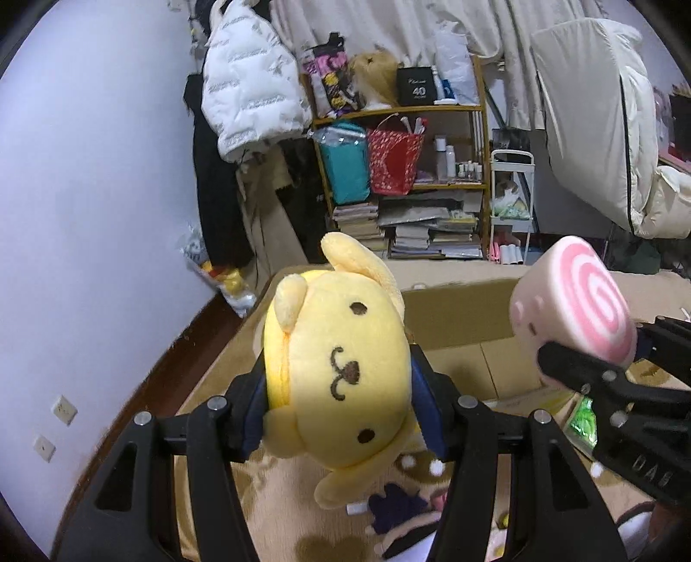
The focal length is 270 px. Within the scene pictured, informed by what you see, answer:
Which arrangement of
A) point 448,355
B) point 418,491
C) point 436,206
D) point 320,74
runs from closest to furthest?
point 418,491
point 448,355
point 320,74
point 436,206

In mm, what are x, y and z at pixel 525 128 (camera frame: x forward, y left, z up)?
(807, -799, 667)

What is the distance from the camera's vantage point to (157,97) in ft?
2.402

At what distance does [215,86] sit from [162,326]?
0.940 m

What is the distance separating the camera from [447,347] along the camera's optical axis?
33.2cm

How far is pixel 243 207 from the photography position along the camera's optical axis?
38.09 inches

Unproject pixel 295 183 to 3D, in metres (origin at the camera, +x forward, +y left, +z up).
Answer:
(1.117, 0.206, 0.435)

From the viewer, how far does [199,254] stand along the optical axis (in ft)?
3.199

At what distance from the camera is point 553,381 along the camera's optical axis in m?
0.099

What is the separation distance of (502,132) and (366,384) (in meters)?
1.170

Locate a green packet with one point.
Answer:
[583,424]

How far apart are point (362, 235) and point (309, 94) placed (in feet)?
2.079

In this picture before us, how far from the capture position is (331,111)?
34.56 inches

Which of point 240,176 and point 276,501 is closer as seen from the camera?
point 276,501

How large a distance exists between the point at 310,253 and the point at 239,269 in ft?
1.075

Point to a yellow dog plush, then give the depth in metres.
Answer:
(341,381), 0.084 metres

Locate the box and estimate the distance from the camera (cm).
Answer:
(467, 320), 29.9 cm

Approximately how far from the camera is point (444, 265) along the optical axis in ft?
1.709

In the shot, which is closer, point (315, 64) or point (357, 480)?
point (357, 480)

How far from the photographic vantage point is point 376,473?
0.084 meters
